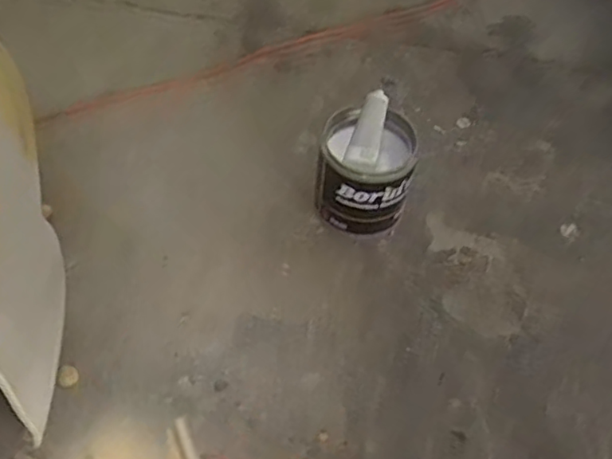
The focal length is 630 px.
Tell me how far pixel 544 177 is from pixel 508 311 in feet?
0.881

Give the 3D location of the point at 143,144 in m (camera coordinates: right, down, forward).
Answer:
(-0.295, -0.154, 1.150)

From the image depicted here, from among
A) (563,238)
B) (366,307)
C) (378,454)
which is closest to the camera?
(378,454)

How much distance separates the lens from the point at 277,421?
839 millimetres

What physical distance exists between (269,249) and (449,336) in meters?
0.299

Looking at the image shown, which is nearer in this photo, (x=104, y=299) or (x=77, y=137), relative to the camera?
(x=104, y=299)

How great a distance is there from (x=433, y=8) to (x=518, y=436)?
3.145 ft

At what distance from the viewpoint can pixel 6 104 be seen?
52.6cm

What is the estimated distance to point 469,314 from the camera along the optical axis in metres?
0.948

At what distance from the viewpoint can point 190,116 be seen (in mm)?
1170

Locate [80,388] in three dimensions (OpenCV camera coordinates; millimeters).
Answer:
(-304, 214, 852)

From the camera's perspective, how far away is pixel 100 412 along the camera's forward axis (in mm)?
830

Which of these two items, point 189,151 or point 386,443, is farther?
point 189,151

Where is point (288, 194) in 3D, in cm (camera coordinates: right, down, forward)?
(-2.9, -6.0, 107.4)

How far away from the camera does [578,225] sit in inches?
42.63

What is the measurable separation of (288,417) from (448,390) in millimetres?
227

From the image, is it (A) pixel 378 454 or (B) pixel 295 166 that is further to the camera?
(B) pixel 295 166

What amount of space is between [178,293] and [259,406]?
0.213 metres

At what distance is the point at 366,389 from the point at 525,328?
0.269m

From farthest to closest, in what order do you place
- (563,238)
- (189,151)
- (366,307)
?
(189,151), (563,238), (366,307)

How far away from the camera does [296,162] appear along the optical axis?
1.164 m

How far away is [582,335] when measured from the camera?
3.147 ft

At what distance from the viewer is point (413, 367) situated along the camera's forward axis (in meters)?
0.895
